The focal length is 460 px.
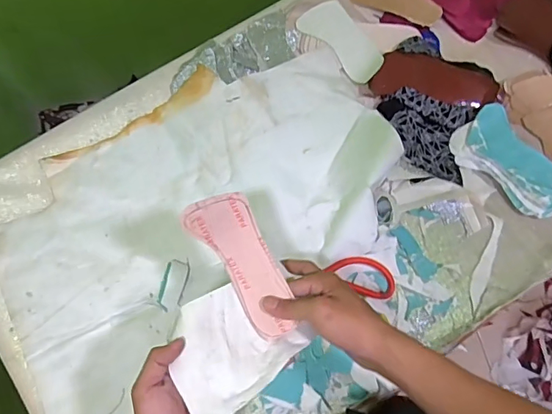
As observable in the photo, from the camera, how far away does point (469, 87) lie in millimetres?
722

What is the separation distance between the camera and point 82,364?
2.020ft

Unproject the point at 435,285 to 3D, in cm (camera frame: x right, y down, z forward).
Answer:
(22.7, 11.2, 66.2)

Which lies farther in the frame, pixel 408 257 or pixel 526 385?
pixel 526 385

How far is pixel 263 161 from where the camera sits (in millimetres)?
689

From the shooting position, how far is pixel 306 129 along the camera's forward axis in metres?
0.708

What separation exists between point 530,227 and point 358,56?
368 millimetres

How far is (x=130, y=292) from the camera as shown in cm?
65.1

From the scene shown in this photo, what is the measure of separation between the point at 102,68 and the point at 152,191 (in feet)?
3.665

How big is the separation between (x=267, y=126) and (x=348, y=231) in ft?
0.648

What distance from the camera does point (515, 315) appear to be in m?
1.407

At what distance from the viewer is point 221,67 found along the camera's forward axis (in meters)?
0.729

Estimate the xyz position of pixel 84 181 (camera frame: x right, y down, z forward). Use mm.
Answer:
(-287, -39, 695)

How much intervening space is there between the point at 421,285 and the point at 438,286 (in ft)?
0.081

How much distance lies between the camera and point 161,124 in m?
0.718

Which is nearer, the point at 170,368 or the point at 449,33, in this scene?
the point at 170,368

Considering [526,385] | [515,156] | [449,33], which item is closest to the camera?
[515,156]

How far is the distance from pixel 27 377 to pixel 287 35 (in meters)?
0.629

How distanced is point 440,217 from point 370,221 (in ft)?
0.387

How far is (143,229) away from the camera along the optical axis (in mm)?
677

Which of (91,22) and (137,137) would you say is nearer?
(137,137)

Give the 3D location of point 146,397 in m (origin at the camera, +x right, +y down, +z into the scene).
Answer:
(-0.113, 0.167, 0.405)

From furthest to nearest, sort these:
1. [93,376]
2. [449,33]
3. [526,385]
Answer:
1. [526,385]
2. [449,33]
3. [93,376]
